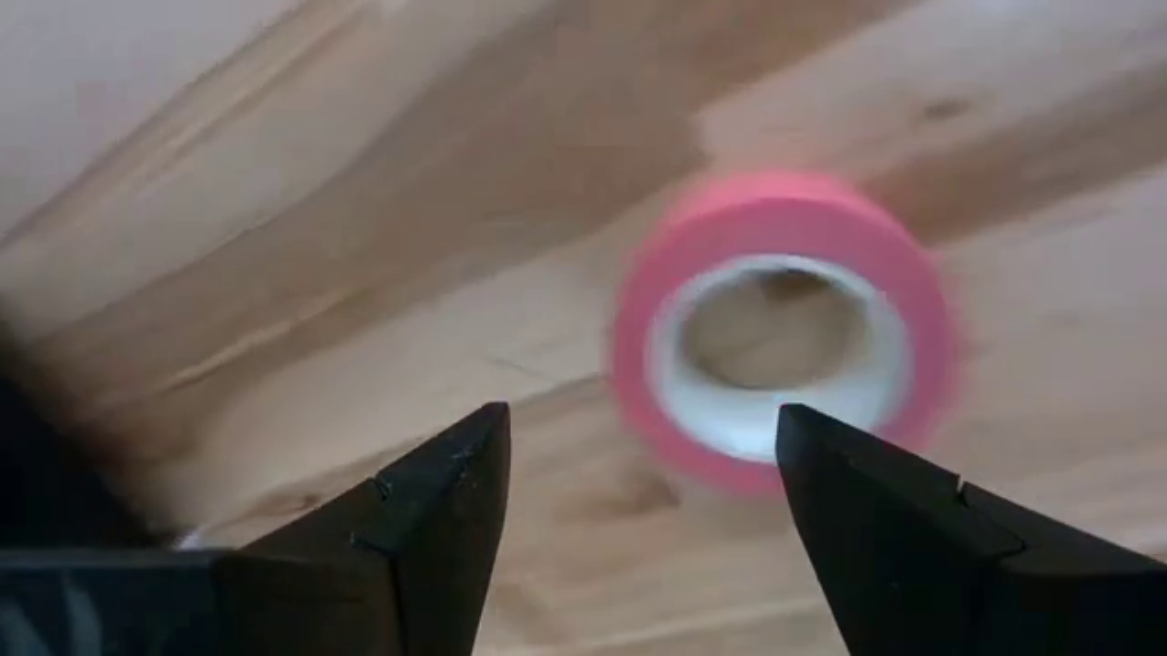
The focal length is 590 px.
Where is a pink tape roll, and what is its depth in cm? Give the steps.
Location: (768, 221)
Edge pixels: (611, 381), (937, 277)
Apparent size = √((937 - 611)² + (381 - 277)²) = 342 px
Physical size ≈ 6.0 cm
Distance = focal length · physical size / apparent size = 590 · 6.0 / 342 = 10.4 cm
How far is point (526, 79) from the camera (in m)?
0.12
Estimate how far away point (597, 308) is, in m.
0.14
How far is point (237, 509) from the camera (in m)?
0.19
